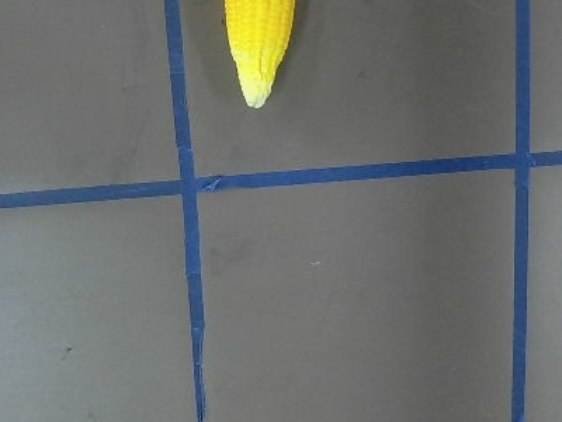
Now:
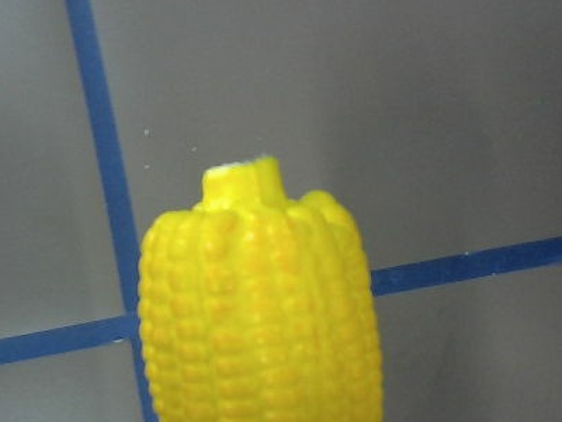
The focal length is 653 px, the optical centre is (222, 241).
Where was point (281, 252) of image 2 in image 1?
out of view
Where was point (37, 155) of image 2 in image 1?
out of view
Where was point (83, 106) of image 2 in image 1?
out of view
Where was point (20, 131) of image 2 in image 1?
out of view
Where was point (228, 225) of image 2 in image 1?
out of view
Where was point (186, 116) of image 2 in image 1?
out of view
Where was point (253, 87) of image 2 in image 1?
out of view
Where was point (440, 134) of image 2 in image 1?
out of view
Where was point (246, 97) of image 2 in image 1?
out of view
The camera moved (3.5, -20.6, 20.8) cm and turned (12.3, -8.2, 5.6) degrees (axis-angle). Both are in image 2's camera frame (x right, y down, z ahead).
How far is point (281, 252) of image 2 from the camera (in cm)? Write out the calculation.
Match in image 1: out of view, so can't triangulate
Estimated depth ≈ 12.4 cm
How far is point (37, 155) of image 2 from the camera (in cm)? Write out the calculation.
Match in image 1: out of view, so can't triangulate
Estimated depth ≈ 25.3 cm
